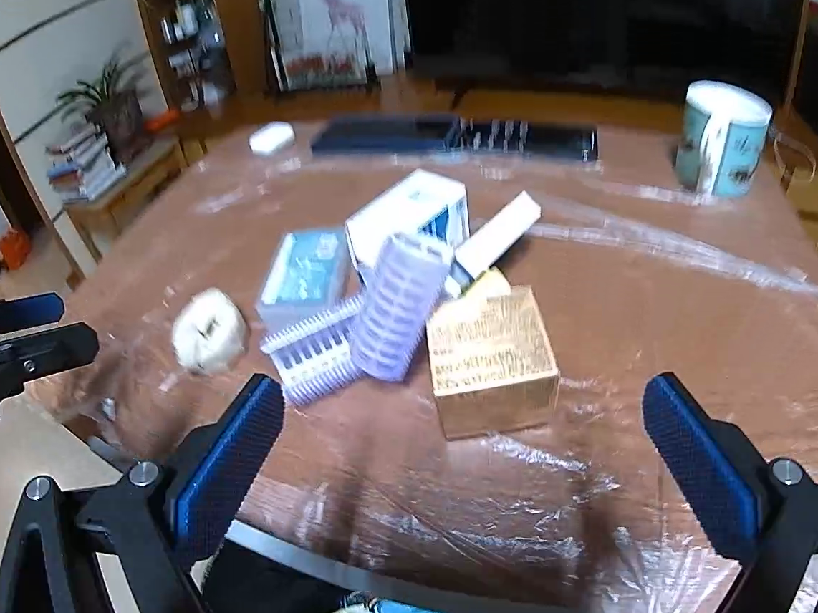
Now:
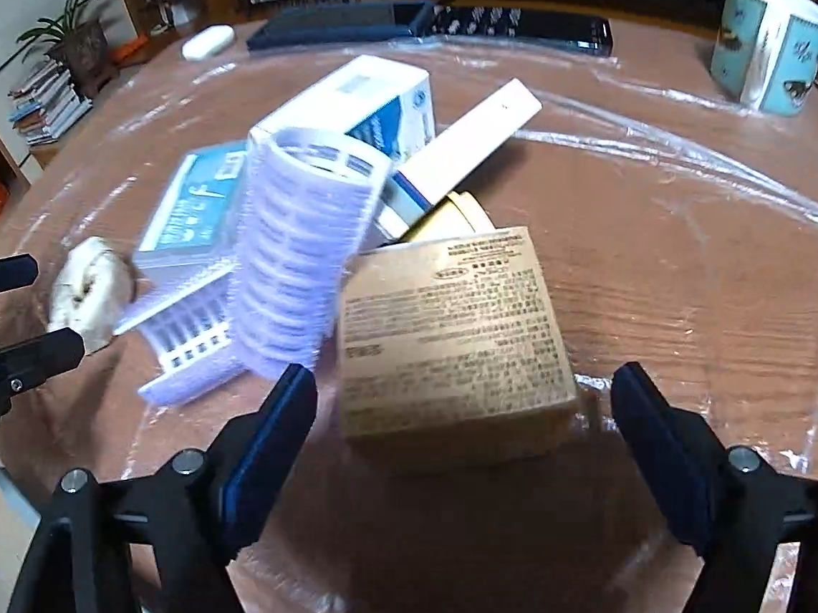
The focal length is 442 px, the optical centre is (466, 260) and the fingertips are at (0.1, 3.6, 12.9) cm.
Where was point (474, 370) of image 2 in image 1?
[504, 359]
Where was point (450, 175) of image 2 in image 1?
[485, 259]
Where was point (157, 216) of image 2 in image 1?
[271, 279]
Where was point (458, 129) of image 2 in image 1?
[488, 228]
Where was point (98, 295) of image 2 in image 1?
[225, 331]
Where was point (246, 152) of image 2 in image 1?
[338, 237]
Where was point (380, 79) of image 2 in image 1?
[435, 193]
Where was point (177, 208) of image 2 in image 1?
[288, 274]
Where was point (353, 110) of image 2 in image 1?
[420, 214]
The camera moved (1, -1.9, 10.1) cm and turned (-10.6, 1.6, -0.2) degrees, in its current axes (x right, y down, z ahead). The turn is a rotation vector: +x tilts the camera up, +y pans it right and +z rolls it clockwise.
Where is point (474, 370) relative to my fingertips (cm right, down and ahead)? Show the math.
Same point in image 1: (504, 359)
Lens distortion: small
Without the rotation = (504, 359) rotated by (10.6, -1.6, 0.2) degrees = (491, 276)
Shift in y = 276 - 370 = -94 px
Pixels from centre = 276 - 260 = 16 px
Depth = (focal length × move down - pixels from centre × move ahead) / shift = (442 × (-1.9) - 16 × 10.1) / (-94) = (-839.8 - 161.6) / (-94) = -1001.4 / (-94) = 10.7 cm
Right of the camera = (x - centre x) × depth / focal length = (474 - 466) × 10.7 / 442 = 0.2 cm
Down from the camera = (y - centre y) × depth / focal length = (370 - 260) × 10.7 / 442 = 2.7 cm
Offset = (right, down, depth) - fingertips = (0.2, 2.7, 10.7) - (0.1, 3.6, 12.9) = (0.1, -0.9, -2.2) cm
Would the fingertips close on that exact spot? maybe
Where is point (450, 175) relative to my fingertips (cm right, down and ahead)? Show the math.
Same point in image 1: (485, 259)
Lens distortion: small
Without the rotation = (485, 259) rotated by (10.6, -1.6, 0.2) degrees = (473, 176)
Shift in x = 473 - 450 = 23 px
Pixels from centre = 473 - 466 = 7 px
Depth = (focal length × move right - pixels from centre × move ahead) / shift = (442 × 1 - 7 × 10.1) / 23 = (442 - 70.7) / 23 = 371.3 / 23 = 16.1 cm
Right of the camera = (x - centre x) × depth / focal length = (450 - 466) × 16.1 / 442 = -0.6 cm
Down from the camera = (y - centre y) × depth / focal length = (175 - 260) × 16.1 / 442 = -3.1 cm
Offset = (right, down, depth) - fingertips = (-0.6, -3.1, 16.1) - (0.1, 3.6, 12.9) = (-0.7, -6.7, 3.2) cm
Would the fingertips close on that exact spot? no
